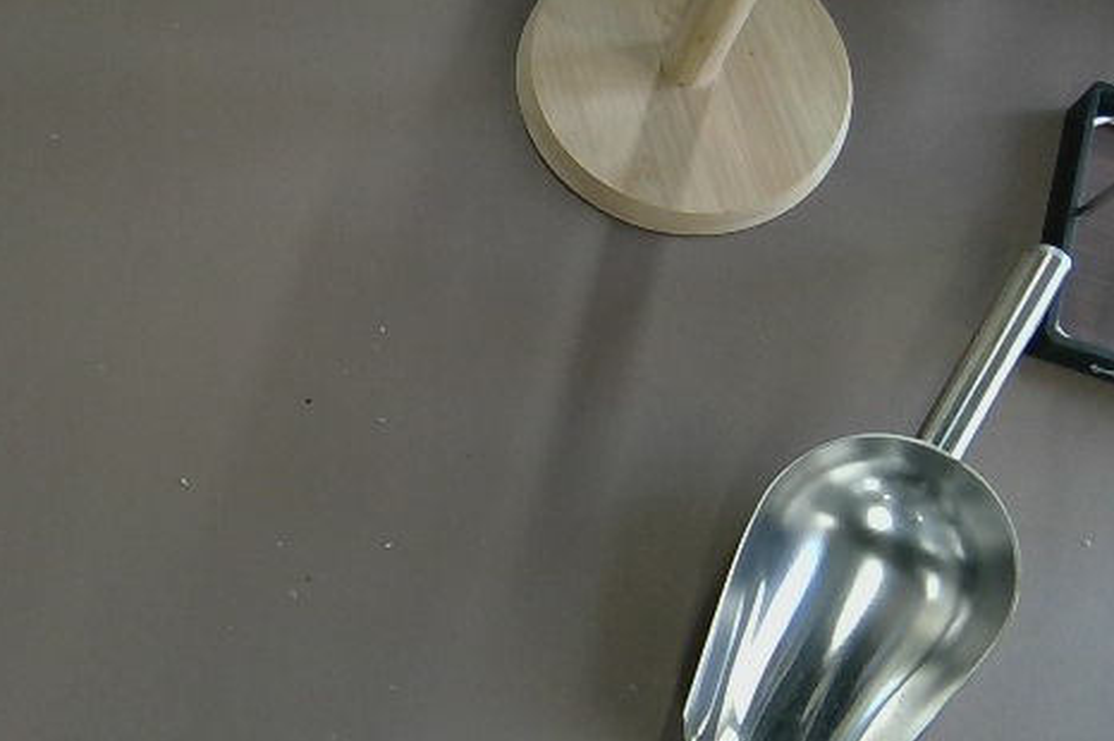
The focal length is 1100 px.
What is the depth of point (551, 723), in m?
0.42
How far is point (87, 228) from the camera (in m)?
0.47
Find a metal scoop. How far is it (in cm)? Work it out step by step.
Location: (859, 627)
Edges: (789, 465), (1018, 590)
Span in pixels = √((1018 - 789)² + (590 - 465)²) = 261 px
Physical span ≈ 9.4 cm
Depth = focal length · physical span / span in pixels = 1100 · 9.4 / 261 = 39.6 cm
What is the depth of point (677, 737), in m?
0.42
